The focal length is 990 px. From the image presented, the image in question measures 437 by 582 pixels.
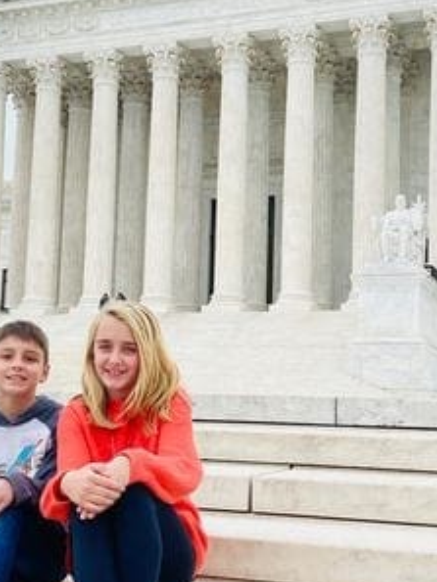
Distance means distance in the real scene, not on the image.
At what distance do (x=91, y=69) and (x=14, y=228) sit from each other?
6813mm

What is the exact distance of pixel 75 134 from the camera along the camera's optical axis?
130 ft

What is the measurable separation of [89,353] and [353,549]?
1.50 meters

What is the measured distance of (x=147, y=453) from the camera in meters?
3.75

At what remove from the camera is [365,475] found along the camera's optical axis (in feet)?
19.0

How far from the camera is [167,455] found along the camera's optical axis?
3.90 meters

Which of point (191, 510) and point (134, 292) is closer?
point (191, 510)

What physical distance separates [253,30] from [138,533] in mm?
31296

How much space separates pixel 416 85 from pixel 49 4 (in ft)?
44.6

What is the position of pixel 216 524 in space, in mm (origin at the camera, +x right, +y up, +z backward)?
(-10, -1197, -5107)

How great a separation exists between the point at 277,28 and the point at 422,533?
29848 millimetres

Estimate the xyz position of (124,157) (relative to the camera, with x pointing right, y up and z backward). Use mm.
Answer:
(-3637, 5155, -38423)

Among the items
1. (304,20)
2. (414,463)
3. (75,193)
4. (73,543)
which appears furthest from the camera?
(75,193)

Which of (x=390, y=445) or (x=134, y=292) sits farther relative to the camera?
(x=134, y=292)

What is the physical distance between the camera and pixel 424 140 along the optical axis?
35437mm

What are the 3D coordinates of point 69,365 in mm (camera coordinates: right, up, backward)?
(-3936, -1964, -26251)

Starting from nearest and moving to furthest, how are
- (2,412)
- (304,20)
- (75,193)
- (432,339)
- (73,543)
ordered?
(73,543) → (2,412) → (432,339) → (304,20) → (75,193)

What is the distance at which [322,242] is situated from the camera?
34873 mm

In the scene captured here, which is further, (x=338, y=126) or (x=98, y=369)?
(x=338, y=126)

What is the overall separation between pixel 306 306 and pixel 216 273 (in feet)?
12.0

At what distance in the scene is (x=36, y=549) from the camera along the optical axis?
4.15m

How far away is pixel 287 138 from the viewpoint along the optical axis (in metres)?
32.7

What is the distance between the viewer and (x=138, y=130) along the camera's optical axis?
127 feet
